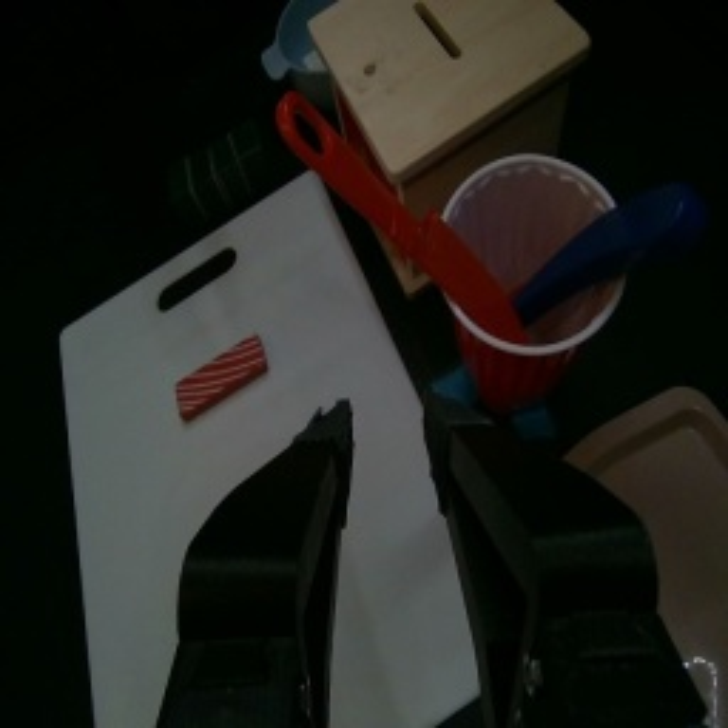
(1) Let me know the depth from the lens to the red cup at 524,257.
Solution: 12.1 inches
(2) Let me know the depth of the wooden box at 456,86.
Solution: 11.9 inches
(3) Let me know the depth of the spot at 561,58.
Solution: 11.5 inches
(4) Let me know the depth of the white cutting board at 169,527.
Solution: 13.5 inches
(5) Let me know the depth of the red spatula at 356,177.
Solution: 8.0 inches
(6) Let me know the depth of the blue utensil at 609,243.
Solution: 8.2 inches
